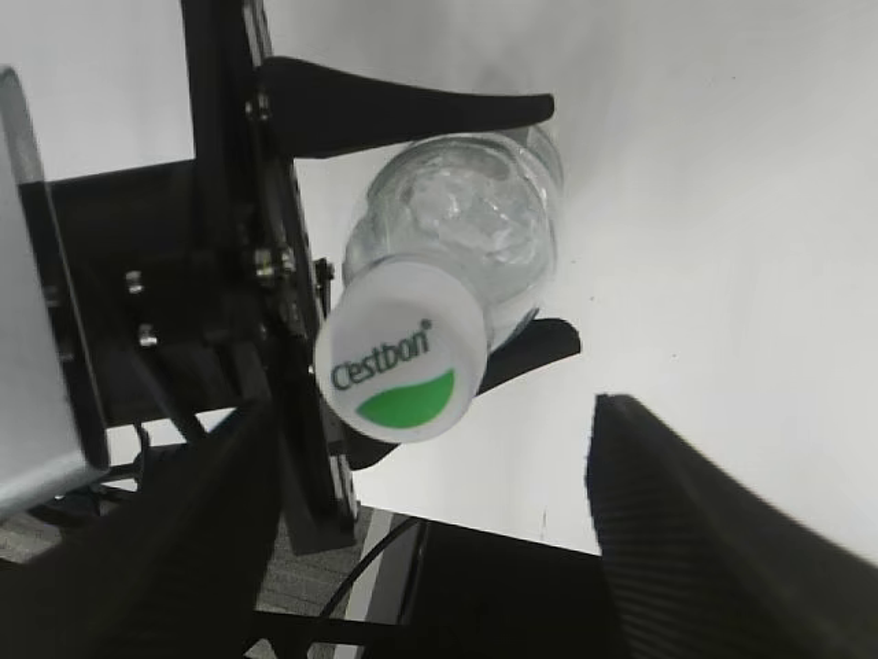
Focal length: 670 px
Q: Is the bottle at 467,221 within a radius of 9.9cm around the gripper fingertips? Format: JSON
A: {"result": true}
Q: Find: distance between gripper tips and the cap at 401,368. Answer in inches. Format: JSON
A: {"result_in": 0.6}
